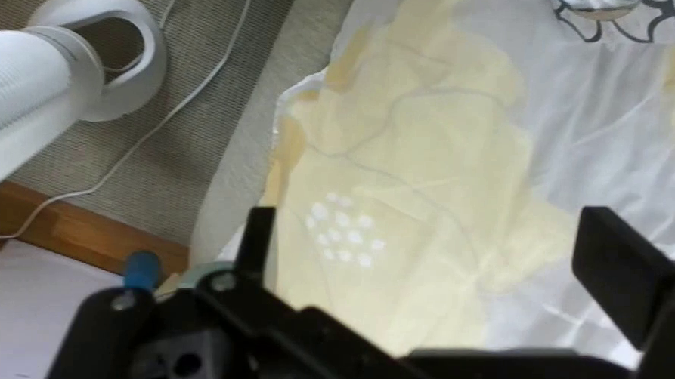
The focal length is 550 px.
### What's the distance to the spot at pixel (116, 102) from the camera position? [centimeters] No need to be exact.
101 cm

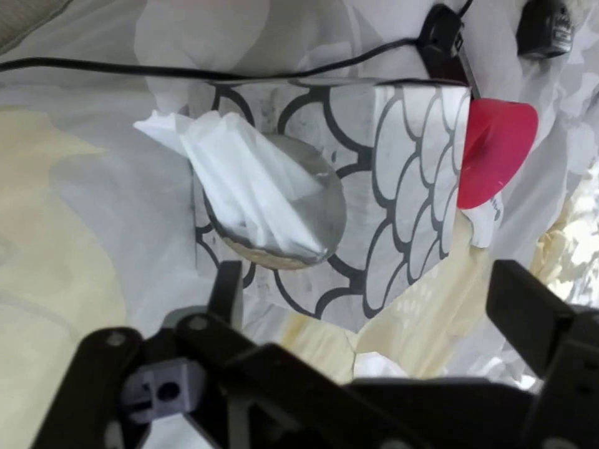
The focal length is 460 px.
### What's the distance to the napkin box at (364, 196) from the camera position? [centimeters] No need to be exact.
20 cm

